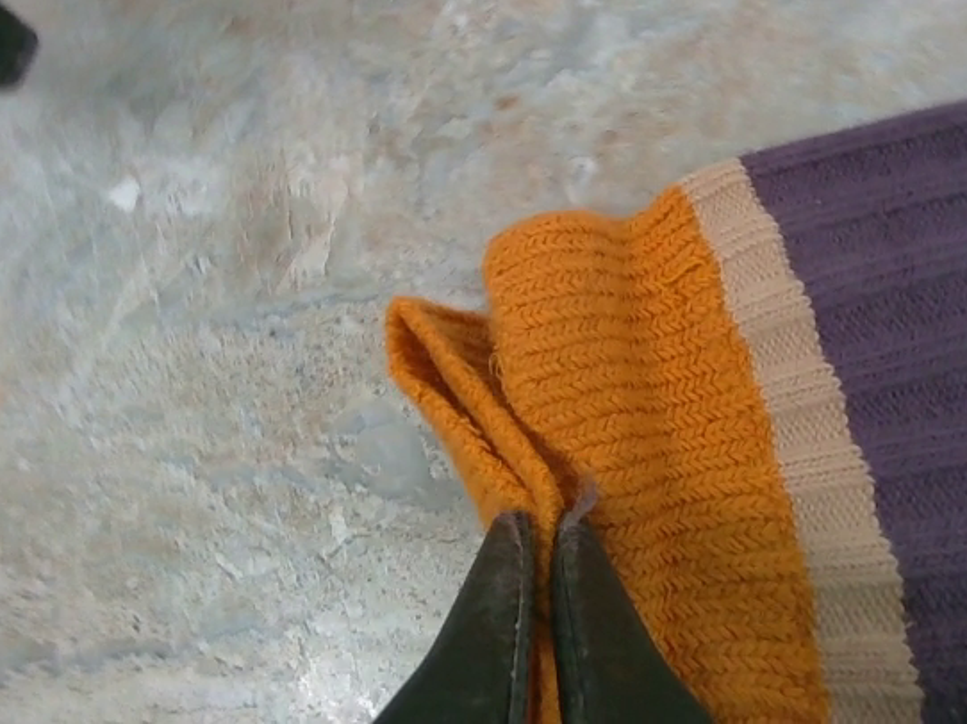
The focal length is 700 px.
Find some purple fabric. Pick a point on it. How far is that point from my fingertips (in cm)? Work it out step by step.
Where the fingertips would meet: at (542, 552), depth ≈ 9.5 cm
Purple fabric: at (935, 225), depth ≈ 10.3 cm
Ahead = object depth − fingertip depth = 10.3 − 9.5 = 0.8 cm
Right of the fingertips ≈ 5.9 cm
Down from the fingertips ≈ -4.5 cm
Total distance = √(ahead² + right² + down²) = √(0.8² + 5.9² + (-4.5)²) = 7.5 cm
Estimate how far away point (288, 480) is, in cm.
13.4
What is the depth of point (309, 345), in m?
0.144
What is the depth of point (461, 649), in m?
0.060
